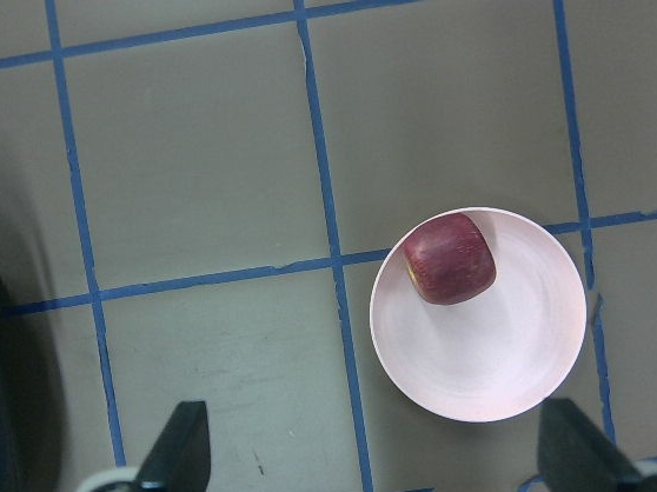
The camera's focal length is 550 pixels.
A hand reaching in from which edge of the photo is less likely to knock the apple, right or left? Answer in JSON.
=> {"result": "left"}
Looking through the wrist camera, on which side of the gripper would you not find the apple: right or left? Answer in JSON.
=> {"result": "left"}
